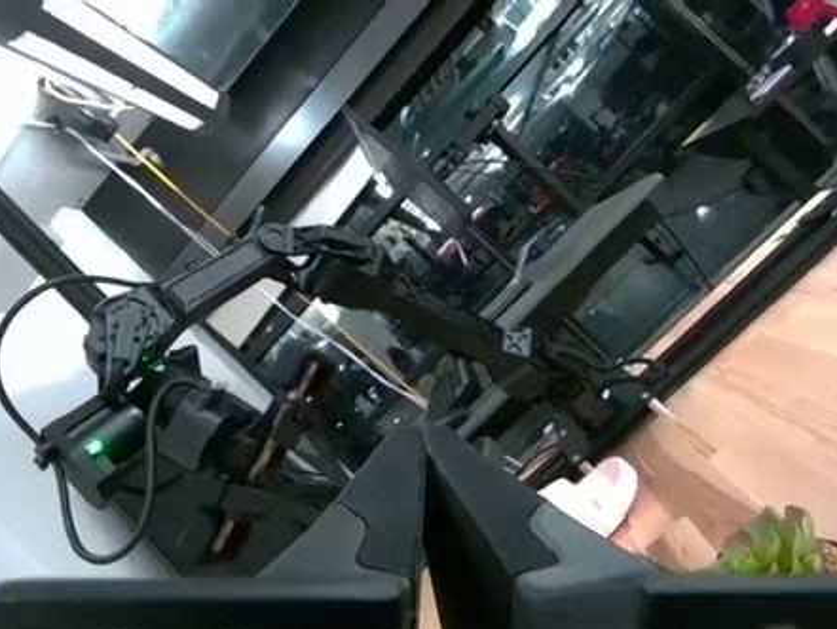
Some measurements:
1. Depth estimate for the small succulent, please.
29.3 centimetres
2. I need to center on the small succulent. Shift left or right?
right
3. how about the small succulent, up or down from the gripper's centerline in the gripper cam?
down
